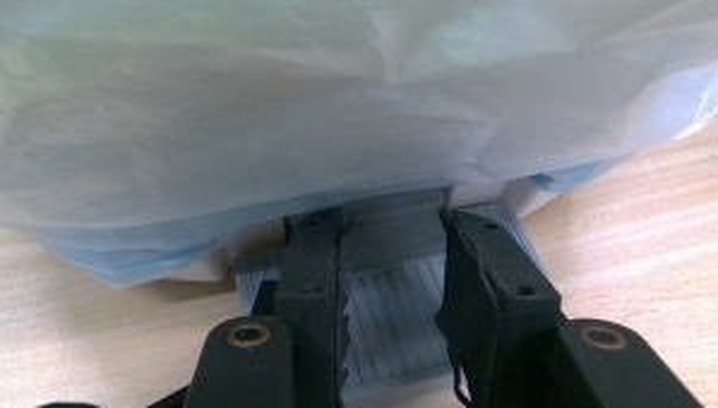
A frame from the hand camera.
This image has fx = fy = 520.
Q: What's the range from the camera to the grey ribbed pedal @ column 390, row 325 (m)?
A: 0.107
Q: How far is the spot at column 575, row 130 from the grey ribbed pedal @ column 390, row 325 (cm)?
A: 5.2
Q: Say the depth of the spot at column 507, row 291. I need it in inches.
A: 2.9
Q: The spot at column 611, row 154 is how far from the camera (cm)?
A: 9.7
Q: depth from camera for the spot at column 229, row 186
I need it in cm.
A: 7.8
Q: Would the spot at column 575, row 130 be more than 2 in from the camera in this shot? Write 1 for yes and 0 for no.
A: 1
